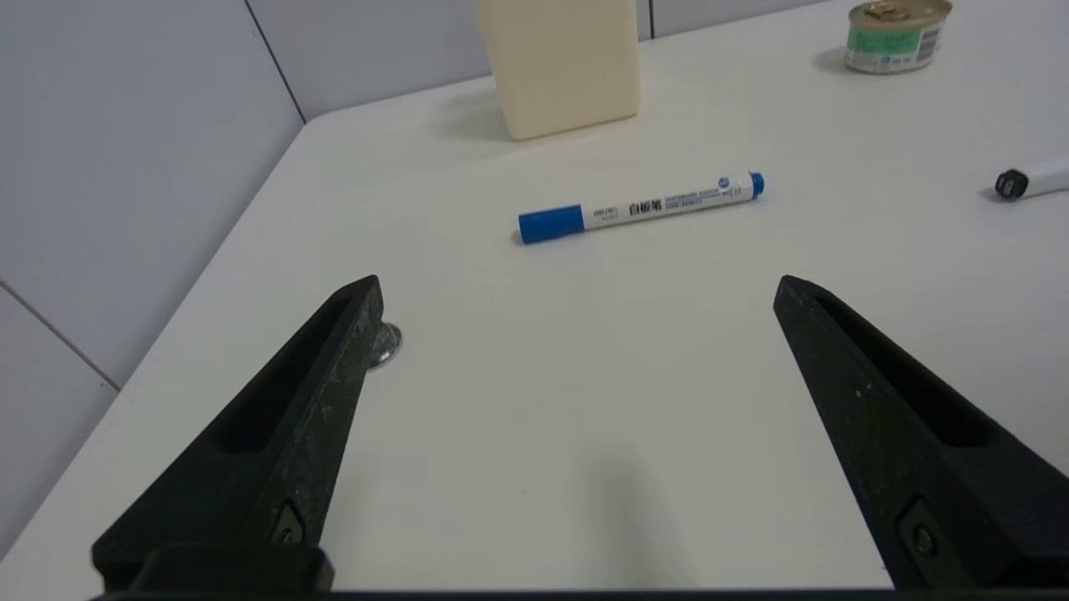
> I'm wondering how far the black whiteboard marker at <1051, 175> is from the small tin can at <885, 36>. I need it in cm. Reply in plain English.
About 18.3 cm, straight-line.
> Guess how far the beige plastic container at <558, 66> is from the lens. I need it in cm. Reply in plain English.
Close to 40.4 cm.
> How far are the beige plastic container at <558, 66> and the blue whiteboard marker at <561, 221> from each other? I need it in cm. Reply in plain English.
approx 15.3 cm
